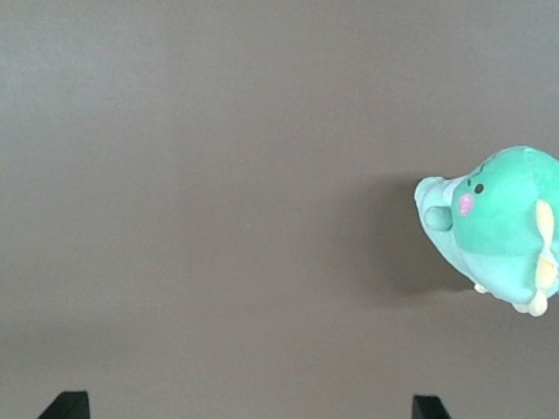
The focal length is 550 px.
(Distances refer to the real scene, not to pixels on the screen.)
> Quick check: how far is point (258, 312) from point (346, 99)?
24.8 centimetres
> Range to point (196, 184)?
58.8 centimetres
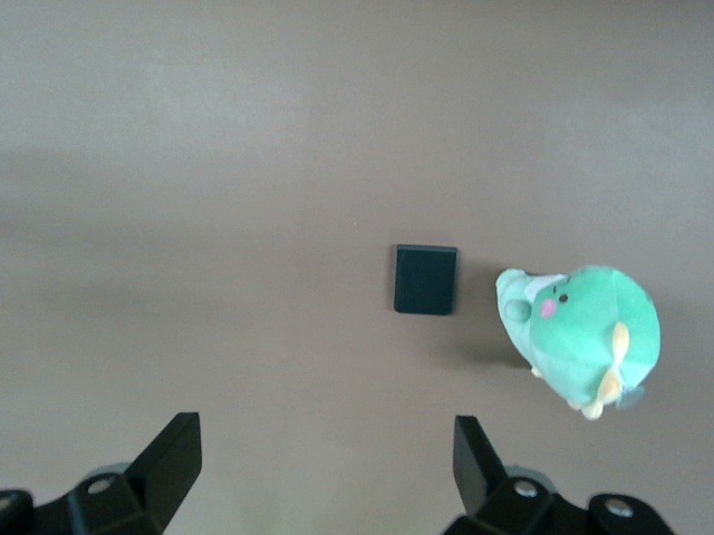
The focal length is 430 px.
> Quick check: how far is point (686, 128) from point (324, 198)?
41.3 centimetres
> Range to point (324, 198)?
52.6 centimetres
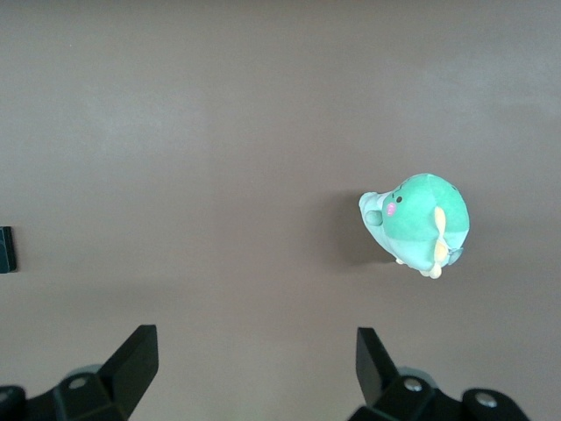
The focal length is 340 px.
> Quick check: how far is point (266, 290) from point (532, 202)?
48.1 centimetres
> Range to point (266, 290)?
60.9 centimetres
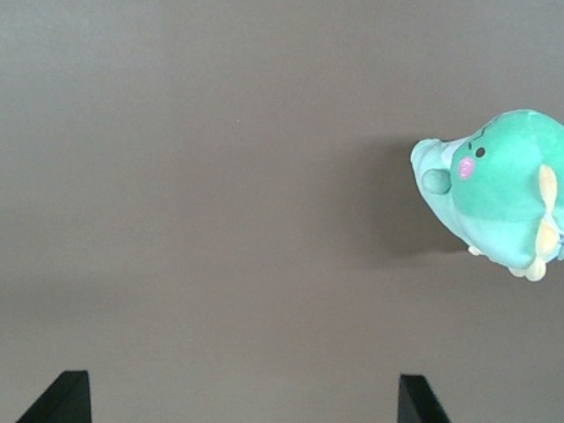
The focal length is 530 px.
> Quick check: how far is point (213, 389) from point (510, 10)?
52.7 centimetres
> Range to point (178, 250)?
58.6 centimetres
